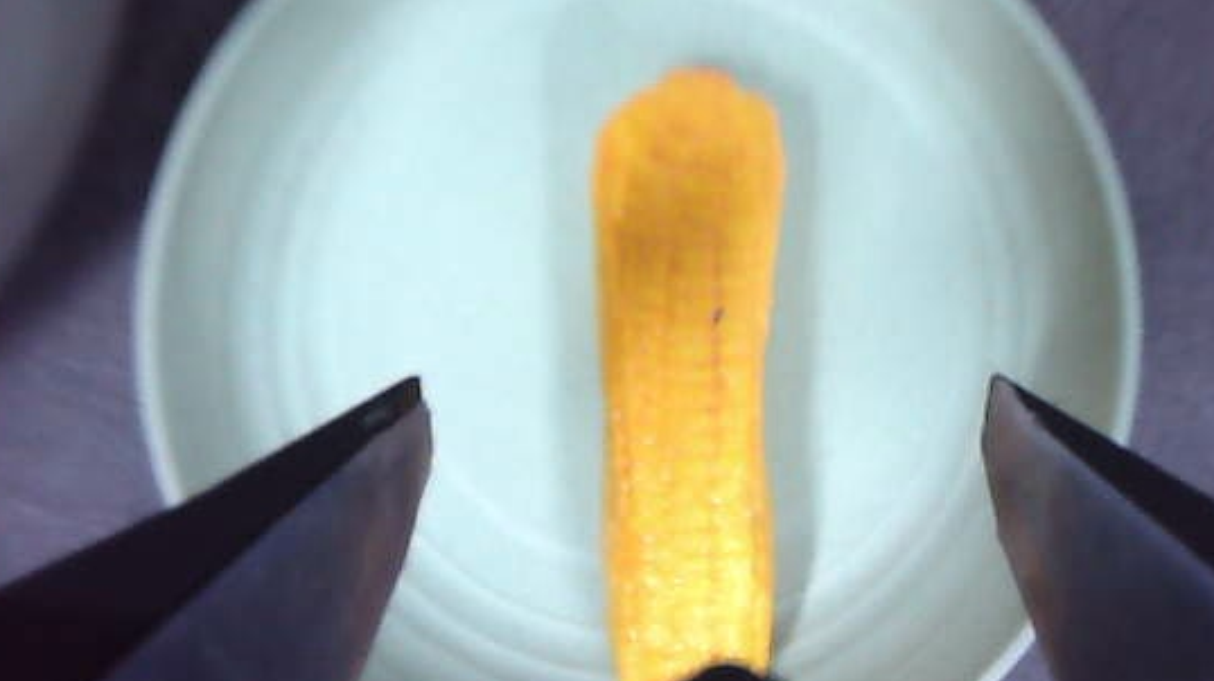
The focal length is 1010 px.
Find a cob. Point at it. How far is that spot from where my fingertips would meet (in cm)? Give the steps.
Where the fingertips would meet: pixel (710, 402), depth ≈ 13.4 cm
Cob: pixel (689, 379), depth ≈ 19.2 cm
Ahead = object depth − fingertip depth = 19.2 − 13.4 = 5.8 cm
Right of the fingertips ≈ -0.4 cm
Down from the fingertips ≈ 0.7 cm
Straight-line distance = √(ahead² + right² + down²) = √(5.8² + (-0.4)² + 0.7²) = 5.9 cm
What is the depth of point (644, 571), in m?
0.192
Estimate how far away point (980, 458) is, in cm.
12.0
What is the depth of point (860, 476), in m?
0.226
